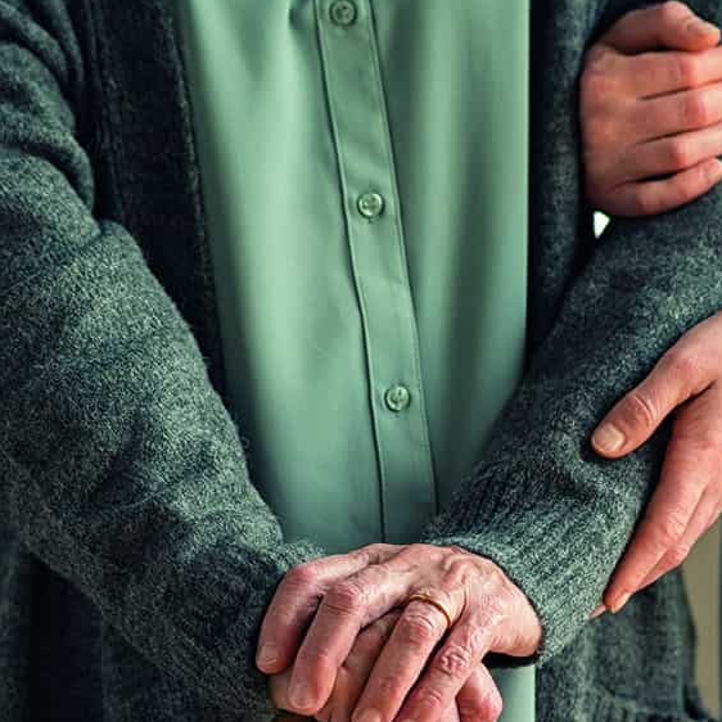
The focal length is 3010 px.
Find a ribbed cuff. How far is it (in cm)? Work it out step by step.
Pixel: (531, 553)
Opposite edges: (472, 491), (591, 610)
Span in the image = √((591 − 472)² + (610 − 491)²) = 168 px
Real span ≈ 8.0 cm
Distance = focal length × real span ÷ span in the image = 3010 × 8.0 ÷ 168 = 143.3 cm
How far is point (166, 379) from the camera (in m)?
1.433
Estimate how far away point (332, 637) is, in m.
1.352
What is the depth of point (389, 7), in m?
1.507
